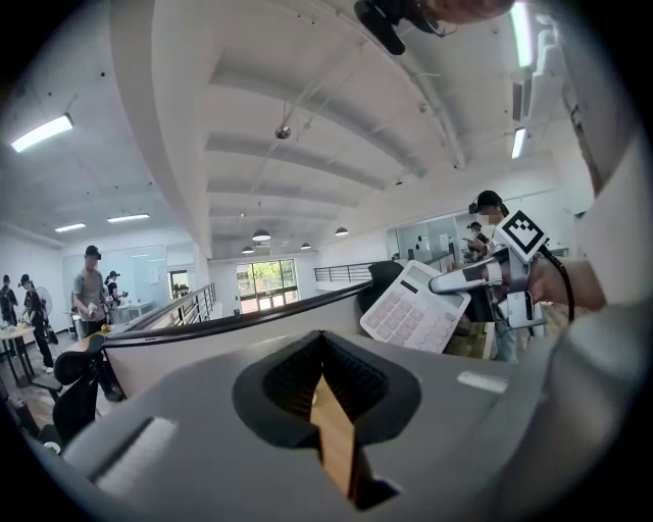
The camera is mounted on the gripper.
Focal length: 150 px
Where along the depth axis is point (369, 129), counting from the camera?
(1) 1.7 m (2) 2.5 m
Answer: 2
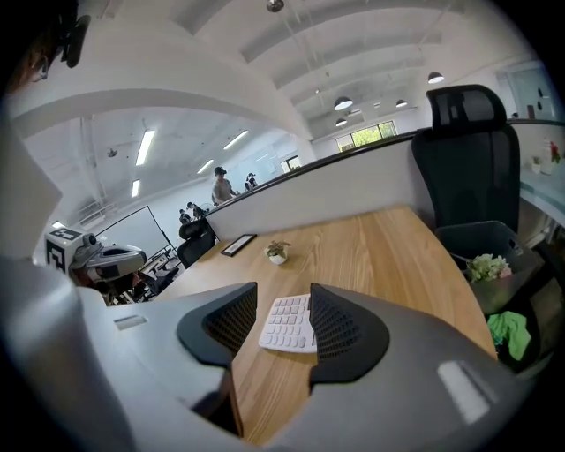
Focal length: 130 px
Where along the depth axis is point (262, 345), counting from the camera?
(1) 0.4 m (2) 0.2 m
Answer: 2
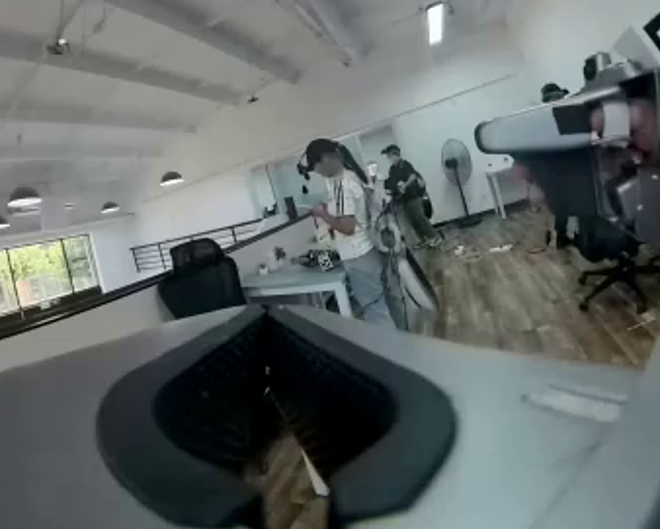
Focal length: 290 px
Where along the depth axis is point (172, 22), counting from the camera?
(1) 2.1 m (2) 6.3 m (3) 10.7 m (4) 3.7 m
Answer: 1
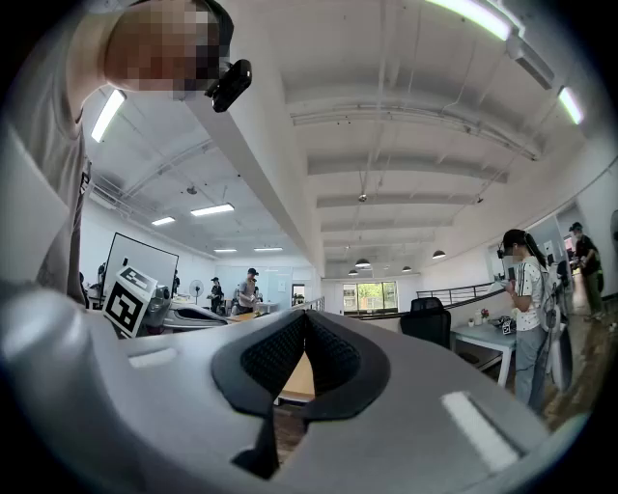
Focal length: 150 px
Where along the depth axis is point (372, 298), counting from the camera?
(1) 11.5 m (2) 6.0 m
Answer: 2
